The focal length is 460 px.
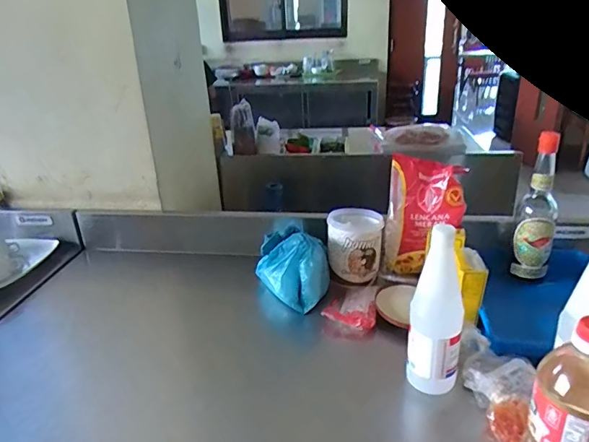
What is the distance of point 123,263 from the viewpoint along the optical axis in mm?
1059

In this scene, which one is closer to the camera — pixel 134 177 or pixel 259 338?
pixel 259 338

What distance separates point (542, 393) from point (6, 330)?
882 millimetres

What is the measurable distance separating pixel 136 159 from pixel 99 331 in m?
0.377

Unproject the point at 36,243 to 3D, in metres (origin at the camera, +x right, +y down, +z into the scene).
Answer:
(-0.610, 0.052, 1.082)

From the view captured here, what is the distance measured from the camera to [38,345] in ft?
2.665

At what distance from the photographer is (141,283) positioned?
99.1cm

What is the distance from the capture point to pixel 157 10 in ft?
3.319

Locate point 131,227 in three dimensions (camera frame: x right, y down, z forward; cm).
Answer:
(-44.5, 1.9, 124.6)

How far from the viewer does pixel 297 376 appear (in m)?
0.820

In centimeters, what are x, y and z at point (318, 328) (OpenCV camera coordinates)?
(4.5, 20.1, 85.1)

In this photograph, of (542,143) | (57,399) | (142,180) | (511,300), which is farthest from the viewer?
(142,180)

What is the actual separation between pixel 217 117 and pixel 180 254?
1.849ft

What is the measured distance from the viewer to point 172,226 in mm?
1311

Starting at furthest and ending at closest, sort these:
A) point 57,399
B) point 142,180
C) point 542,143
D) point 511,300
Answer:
point 142,180 > point 511,300 > point 542,143 > point 57,399

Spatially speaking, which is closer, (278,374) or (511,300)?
(278,374)

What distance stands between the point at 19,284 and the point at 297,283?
1.934 feet

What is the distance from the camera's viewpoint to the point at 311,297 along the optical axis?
85.9 cm

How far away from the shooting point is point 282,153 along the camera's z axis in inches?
58.39

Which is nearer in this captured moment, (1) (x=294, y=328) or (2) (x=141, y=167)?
(1) (x=294, y=328)

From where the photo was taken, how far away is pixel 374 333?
806 millimetres

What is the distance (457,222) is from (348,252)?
23.7cm

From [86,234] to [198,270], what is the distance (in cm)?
32.3
